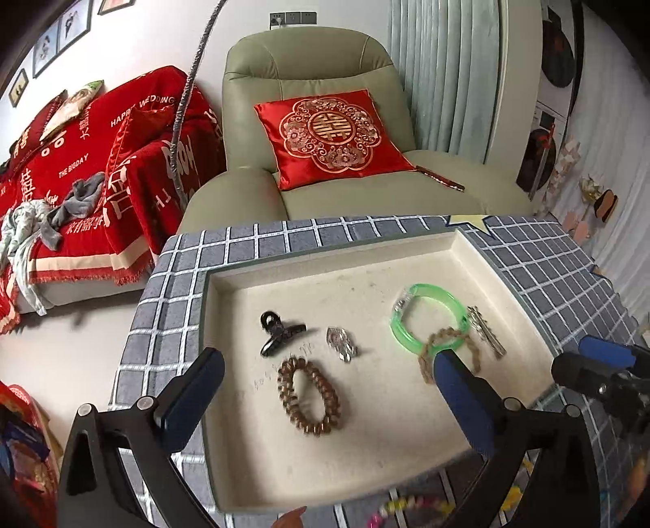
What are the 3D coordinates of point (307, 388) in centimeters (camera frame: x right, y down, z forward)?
(-1.5, 8.5, 17.8)

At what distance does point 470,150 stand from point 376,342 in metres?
0.96

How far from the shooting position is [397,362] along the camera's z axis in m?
0.19

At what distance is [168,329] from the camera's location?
21.9cm

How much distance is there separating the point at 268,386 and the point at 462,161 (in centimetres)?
89.8

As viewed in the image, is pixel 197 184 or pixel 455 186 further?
pixel 197 184

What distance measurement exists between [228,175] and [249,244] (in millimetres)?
431

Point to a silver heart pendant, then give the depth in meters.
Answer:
(341,345), 0.199 meters

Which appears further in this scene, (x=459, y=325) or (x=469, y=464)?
(x=459, y=325)

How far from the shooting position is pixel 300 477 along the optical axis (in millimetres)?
131

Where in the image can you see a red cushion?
(329, 134)

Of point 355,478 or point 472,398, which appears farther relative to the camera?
point 355,478

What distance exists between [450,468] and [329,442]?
96 mm

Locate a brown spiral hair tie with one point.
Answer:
[307, 399]

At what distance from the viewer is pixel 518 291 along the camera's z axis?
0.815ft

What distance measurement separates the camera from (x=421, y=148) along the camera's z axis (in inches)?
39.65

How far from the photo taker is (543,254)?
29.9 centimetres

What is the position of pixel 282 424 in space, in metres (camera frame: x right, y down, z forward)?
(-0.033, 0.107, 0.158)

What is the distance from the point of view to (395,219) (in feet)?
1.13

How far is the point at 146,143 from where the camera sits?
24.23 inches
